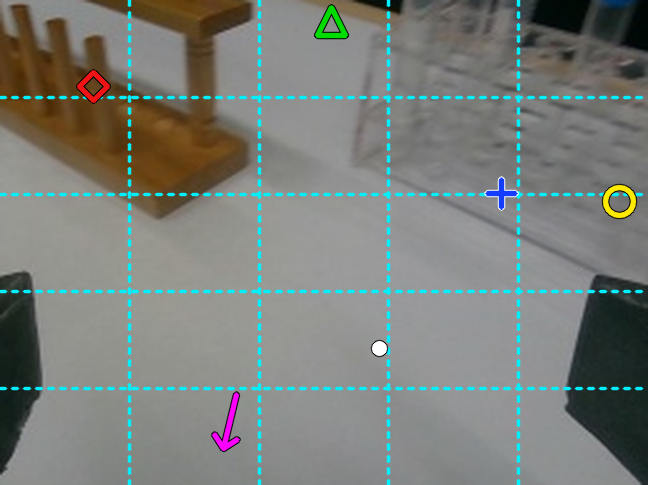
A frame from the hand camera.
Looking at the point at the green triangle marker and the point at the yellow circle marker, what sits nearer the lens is the point at the yellow circle marker.
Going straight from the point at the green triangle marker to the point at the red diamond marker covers 0.300 metres.
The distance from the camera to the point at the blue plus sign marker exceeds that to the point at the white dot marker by 0.071 metres.
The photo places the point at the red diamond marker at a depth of 0.243 metres.
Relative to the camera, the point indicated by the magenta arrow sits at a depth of 0.168 metres.
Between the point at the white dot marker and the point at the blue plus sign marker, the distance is 0.116 metres.
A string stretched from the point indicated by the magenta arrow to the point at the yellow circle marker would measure 0.190 metres.
